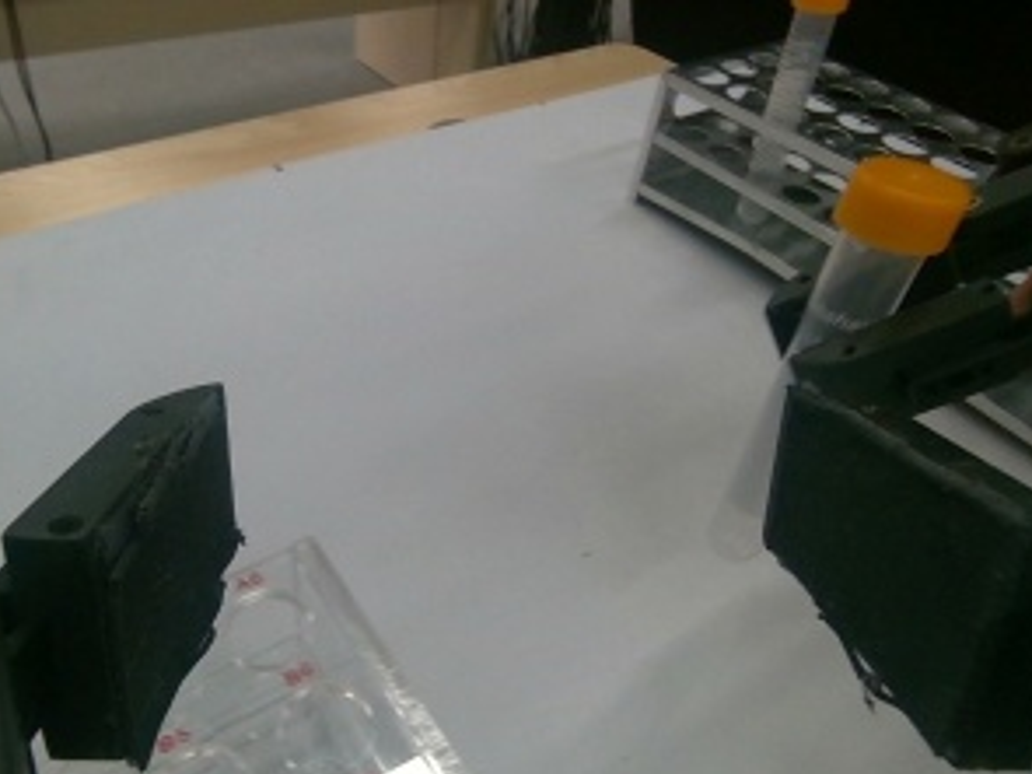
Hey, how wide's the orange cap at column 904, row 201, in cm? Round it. 2 cm
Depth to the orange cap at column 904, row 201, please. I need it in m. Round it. 0.14 m
